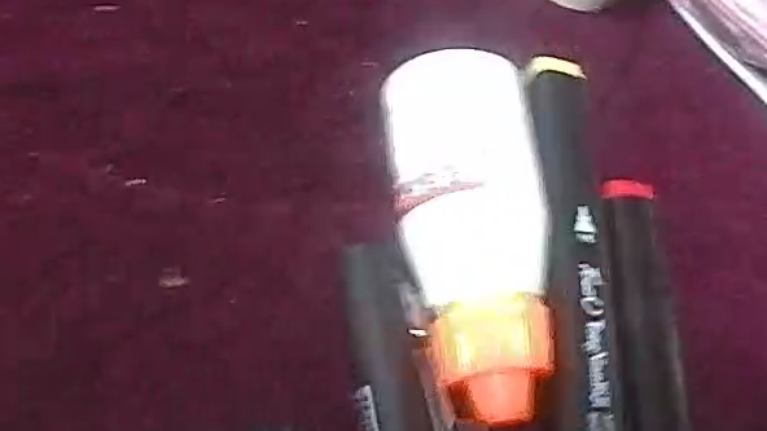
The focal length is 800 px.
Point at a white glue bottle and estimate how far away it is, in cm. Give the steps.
Pixel: (468, 180)
Endpoints: (402, 246), (545, 228)
Size in pixels = sqrt((545 - 402)^2 + (246 - 228)^2) = 144 px
True size ≈ 2.6 cm
Distance = focal length * true size / size in pixels = 800 * 2.6 / 144 = 14.4 cm
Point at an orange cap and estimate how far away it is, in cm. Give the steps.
Pixel: (489, 350)
Endpoints: (485, 299), (500, 424)
Size in pixels = sqrt((500 - 485)^2 + (424 - 299)^2) = 126 px
True size ≈ 2.2 cm
Distance = focal length * true size / size in pixels = 800 * 2.2 / 126 = 14.0 cm
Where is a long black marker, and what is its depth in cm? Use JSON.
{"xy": [582, 280], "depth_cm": 14.6}
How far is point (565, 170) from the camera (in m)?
0.15
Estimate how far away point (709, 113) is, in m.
0.20
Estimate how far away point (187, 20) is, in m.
0.18
